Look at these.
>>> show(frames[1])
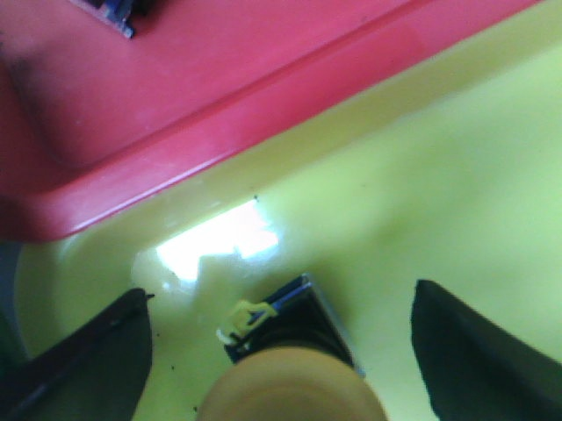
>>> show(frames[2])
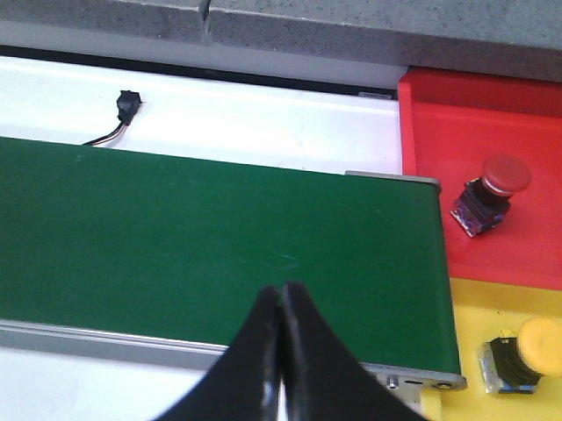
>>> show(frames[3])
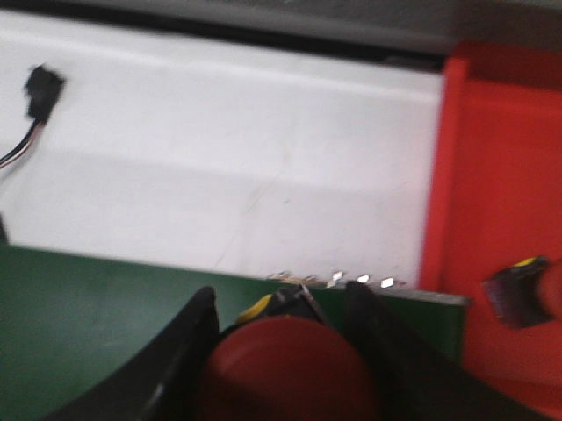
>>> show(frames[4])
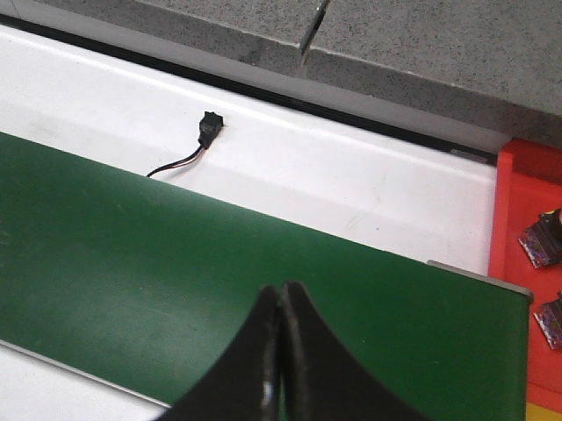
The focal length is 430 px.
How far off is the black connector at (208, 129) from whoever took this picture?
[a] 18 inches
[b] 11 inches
[a] 18 inches
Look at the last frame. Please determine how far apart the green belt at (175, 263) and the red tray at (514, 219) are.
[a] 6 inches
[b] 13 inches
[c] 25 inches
[b] 13 inches
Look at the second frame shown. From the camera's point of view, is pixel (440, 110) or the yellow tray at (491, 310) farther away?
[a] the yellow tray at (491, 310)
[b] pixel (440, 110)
[b] pixel (440, 110)
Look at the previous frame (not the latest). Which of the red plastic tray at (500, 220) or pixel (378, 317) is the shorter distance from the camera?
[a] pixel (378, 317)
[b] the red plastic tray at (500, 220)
[a] pixel (378, 317)
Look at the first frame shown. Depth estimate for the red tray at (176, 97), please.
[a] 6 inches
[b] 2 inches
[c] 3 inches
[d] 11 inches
[a] 6 inches
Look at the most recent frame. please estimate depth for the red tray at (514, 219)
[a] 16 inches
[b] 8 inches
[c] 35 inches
[a] 16 inches
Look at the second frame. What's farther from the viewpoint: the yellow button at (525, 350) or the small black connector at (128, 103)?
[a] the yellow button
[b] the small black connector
[b] the small black connector
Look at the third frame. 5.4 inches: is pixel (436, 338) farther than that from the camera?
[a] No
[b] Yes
[b] Yes
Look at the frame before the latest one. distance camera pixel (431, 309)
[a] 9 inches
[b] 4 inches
[a] 9 inches
